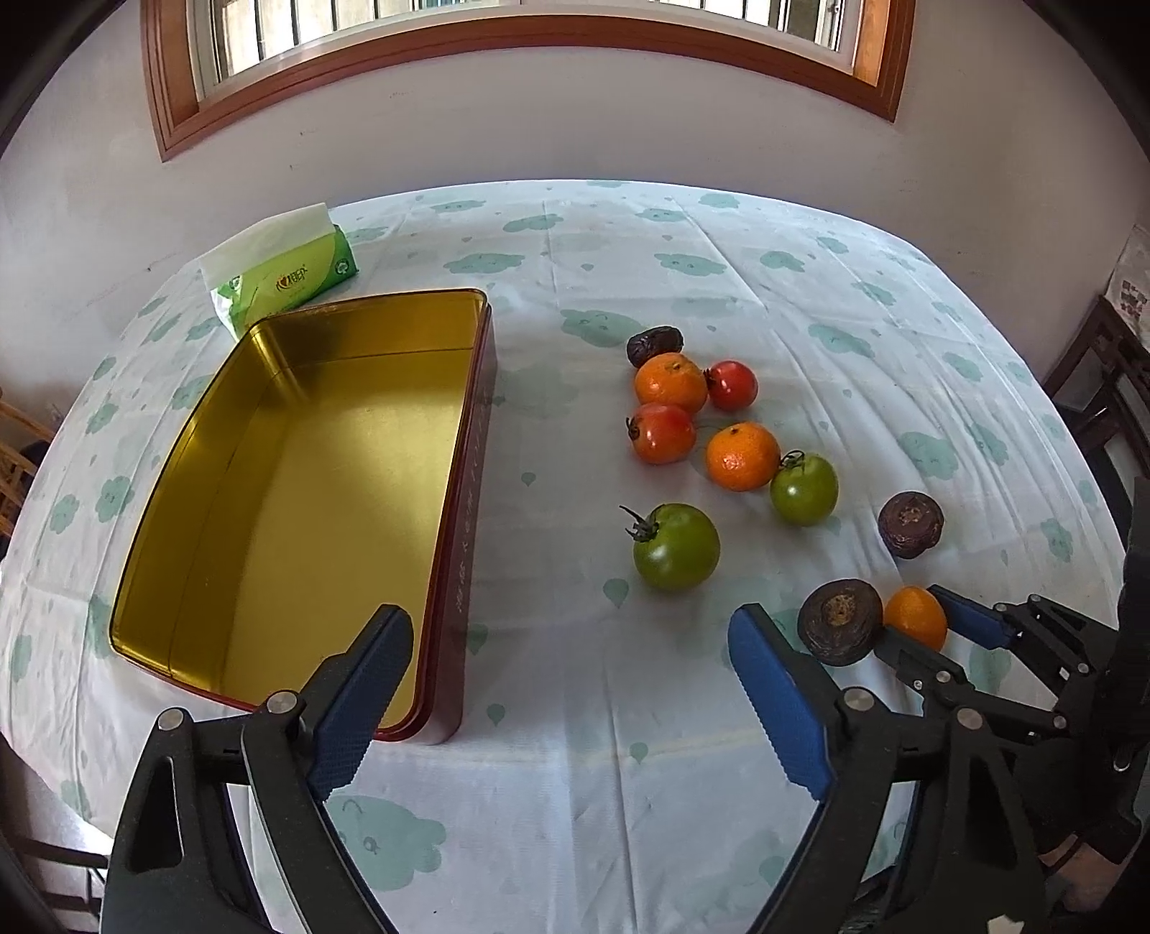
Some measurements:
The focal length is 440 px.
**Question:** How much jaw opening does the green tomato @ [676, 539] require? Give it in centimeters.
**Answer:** About 3.6 centimeters.

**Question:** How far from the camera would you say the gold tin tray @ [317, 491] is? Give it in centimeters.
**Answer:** That's 21.7 centimeters.

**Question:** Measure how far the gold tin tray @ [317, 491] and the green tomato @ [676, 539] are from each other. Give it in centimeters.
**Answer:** I'd say 19.0 centimeters.

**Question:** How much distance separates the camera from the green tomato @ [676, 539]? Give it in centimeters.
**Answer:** Around 17.3 centimeters.

